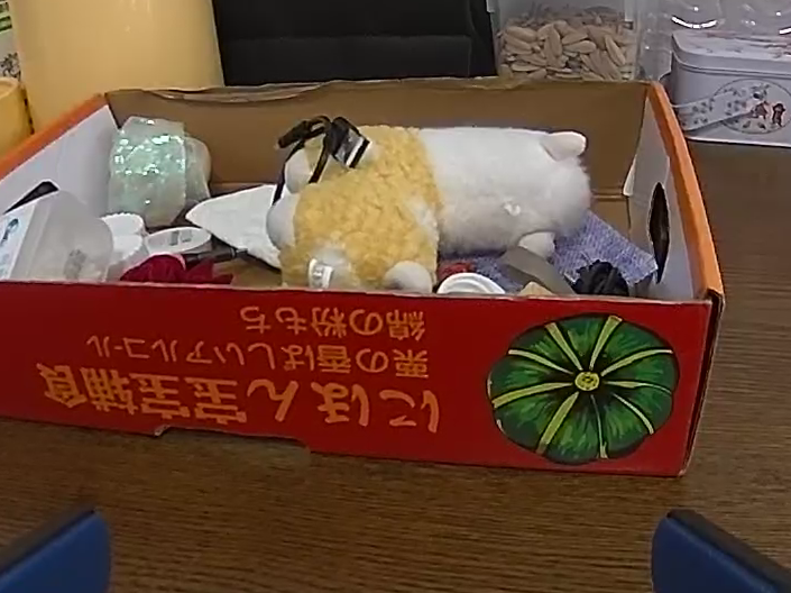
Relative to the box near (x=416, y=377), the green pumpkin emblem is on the right in the image.
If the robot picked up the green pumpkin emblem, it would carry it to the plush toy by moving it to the left in the frame.
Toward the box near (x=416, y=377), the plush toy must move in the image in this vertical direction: down.
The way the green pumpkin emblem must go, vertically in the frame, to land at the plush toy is up.
